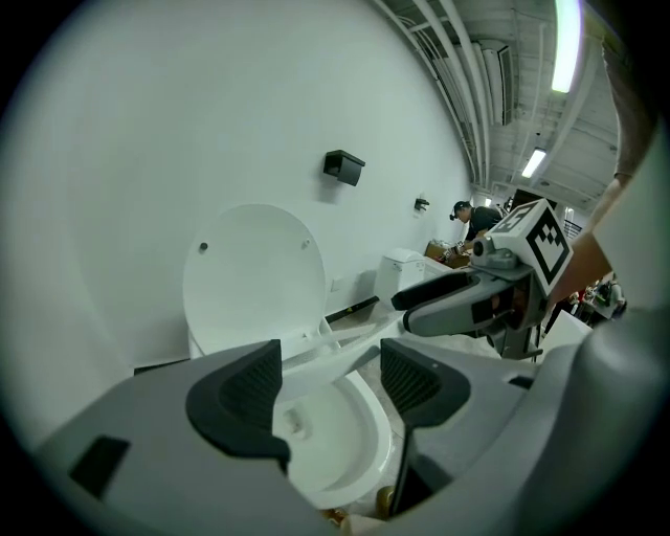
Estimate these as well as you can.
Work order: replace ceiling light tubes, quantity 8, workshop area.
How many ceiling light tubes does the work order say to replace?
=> 8 light tubes
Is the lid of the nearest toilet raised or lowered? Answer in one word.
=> Raised
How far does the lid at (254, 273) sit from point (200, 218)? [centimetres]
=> 35.2
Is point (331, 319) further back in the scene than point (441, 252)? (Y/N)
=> N
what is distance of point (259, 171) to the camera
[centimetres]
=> 52.4
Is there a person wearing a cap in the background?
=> Yes, someone in a dark cap is visible in the background.
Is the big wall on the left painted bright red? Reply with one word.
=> No
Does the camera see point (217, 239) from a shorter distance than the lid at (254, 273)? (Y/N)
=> Y
